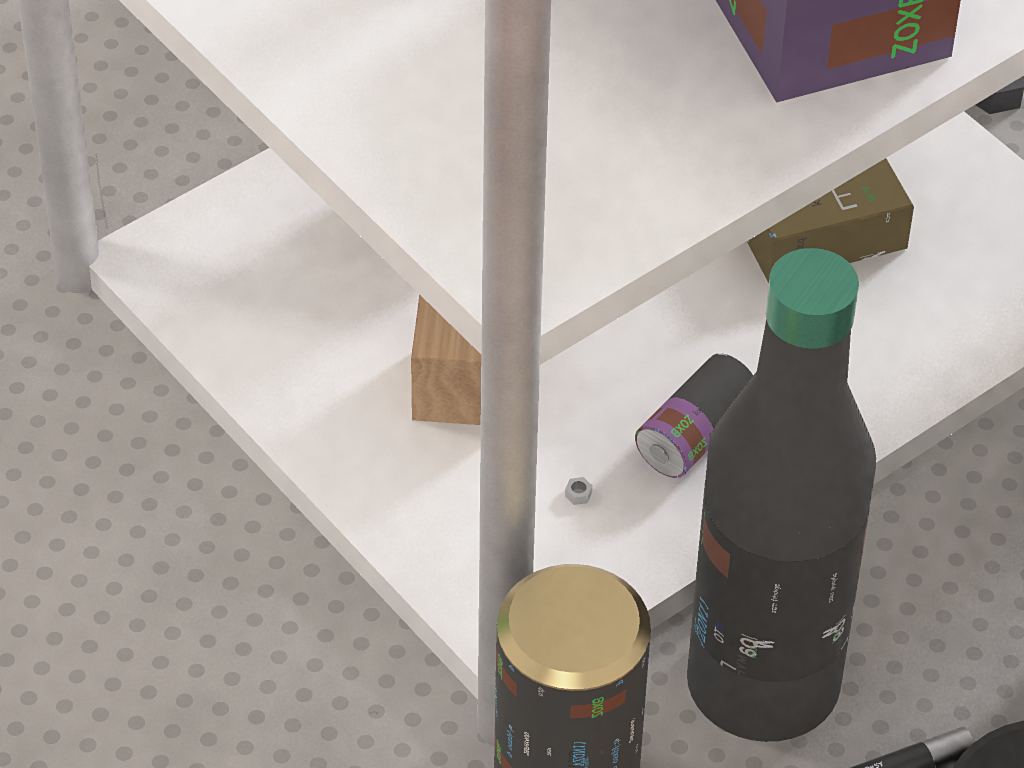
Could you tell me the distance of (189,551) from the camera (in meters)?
1.31

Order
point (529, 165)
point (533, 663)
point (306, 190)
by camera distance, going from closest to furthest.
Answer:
point (529, 165) < point (533, 663) < point (306, 190)

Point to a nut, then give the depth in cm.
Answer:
[578, 485], 131.5 cm

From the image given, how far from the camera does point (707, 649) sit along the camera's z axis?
4.050 ft

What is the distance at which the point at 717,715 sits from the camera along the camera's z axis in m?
1.26

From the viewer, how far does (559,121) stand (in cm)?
116.1

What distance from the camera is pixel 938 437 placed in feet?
4.43

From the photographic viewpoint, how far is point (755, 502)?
115.2 cm

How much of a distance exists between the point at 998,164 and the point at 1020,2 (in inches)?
9.33

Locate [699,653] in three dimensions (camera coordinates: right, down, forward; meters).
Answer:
(0.071, 0.102, 1.244)

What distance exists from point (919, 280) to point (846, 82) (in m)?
0.23

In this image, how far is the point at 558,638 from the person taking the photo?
112.4 cm

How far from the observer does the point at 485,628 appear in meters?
1.20

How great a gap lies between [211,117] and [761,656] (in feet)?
1.32

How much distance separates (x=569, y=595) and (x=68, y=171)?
33.0 centimetres

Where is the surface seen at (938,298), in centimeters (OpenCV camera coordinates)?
(18.0, -3.6, 138.5)

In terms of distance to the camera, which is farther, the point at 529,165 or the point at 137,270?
the point at 137,270

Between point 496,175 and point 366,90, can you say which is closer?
point 496,175
